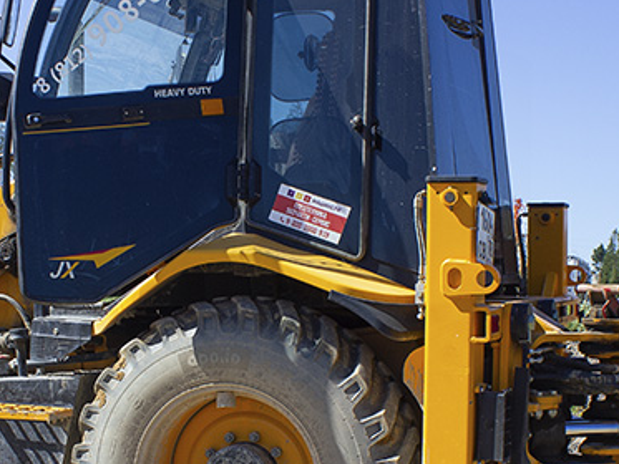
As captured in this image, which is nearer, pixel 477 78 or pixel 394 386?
pixel 394 386

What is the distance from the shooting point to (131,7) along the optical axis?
5166 millimetres

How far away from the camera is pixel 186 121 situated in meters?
5.05

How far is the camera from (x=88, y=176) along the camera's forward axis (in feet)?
17.1

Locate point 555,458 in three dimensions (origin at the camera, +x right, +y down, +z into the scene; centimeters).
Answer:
(98, 91, 495)

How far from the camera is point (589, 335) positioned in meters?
5.00

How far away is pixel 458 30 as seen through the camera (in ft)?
17.9

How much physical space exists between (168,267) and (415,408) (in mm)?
1124

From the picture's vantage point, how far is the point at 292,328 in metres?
4.57

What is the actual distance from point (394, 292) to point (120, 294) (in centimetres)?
133

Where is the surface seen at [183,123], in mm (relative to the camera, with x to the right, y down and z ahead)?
(-527, -452, 5060)

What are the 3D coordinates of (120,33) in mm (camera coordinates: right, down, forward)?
(-808, -843, 5171)

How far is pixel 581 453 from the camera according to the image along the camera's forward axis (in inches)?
197

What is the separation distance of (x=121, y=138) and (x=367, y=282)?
1.30 meters

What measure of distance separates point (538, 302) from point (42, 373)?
7.43ft

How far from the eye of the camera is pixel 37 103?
526 centimetres

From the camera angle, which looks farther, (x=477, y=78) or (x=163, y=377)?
(x=477, y=78)

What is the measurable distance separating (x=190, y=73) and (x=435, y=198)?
1305mm

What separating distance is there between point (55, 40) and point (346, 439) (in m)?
2.17

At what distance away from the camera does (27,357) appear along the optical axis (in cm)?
557

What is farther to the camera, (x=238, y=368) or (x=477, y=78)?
(x=477, y=78)
